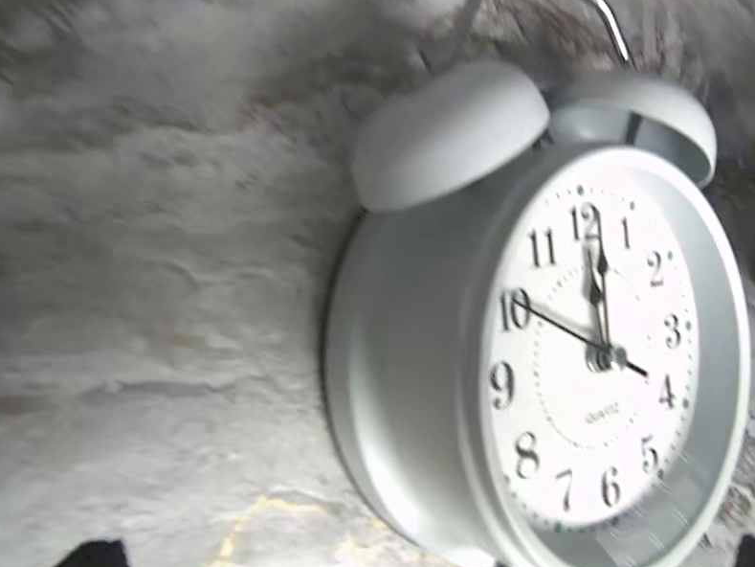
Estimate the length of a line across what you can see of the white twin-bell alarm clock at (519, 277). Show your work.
Real size: about 12.8 cm
Opposite edges: (414, 91), (679, 561)
Size in pixels = sqrt((679 - 414)^2 + (561 - 91)^2) = 540 px
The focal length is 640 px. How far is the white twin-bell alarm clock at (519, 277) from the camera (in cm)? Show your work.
Depth = focal length * real size / size in pixels = 640 * 12.8 / 540 = 15.2 cm
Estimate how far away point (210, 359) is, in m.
0.15
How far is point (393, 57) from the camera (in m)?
0.19
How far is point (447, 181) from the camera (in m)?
0.14
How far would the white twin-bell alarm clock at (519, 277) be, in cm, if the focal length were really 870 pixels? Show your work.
Depth = focal length * real size / size in pixels = 870 * 12.8 / 540 = 20.6 cm
